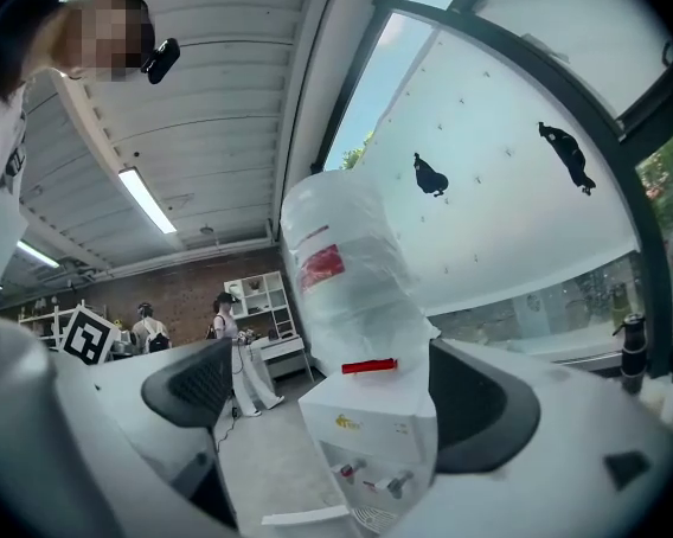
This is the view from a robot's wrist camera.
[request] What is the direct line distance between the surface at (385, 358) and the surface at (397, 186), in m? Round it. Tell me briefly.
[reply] The distance separating the surface at (385, 358) and the surface at (397, 186) is roughly 1.05 m.
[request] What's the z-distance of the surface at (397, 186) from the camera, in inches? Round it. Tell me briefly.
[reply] From the lens, the surface at (397, 186) is about 41 in away.
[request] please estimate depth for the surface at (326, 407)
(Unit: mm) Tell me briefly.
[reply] Along the camera's viewing axis, the surface at (326, 407) is 292 mm out.
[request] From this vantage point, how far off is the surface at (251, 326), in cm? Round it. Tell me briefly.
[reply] From the viewpoint of this photo, the surface at (251, 326) is 305 cm away.
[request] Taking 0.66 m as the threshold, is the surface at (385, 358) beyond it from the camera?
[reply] No.
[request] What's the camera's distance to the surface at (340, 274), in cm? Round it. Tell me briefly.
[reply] The depth of the surface at (340, 274) is 32 cm.
